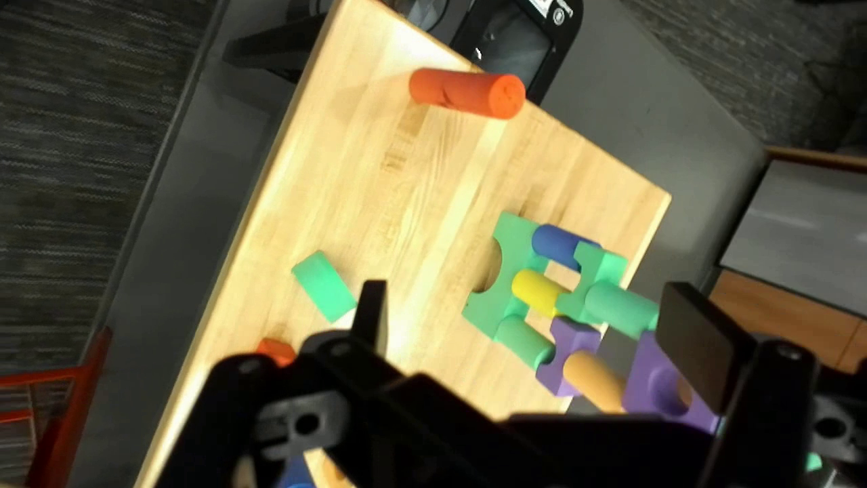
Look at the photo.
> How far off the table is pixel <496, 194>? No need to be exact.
It's 0 cm up.
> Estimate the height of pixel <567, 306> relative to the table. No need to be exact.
Its height is 17 cm.
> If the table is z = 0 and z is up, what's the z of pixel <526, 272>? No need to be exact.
It's 9 cm up.
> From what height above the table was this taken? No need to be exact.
The camera is at 50 cm.
